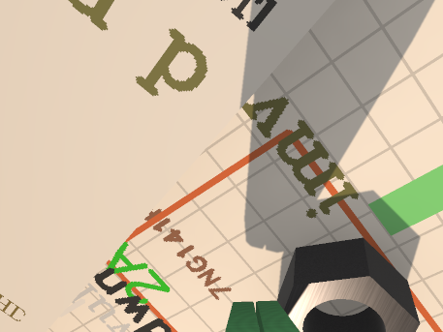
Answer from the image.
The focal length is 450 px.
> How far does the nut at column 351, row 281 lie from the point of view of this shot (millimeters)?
109
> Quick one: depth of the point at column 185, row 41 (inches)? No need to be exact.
3
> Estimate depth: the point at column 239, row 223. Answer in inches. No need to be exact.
5
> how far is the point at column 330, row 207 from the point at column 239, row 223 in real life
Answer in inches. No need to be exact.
1
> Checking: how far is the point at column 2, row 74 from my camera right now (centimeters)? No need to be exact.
8
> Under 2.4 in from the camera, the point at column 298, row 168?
no
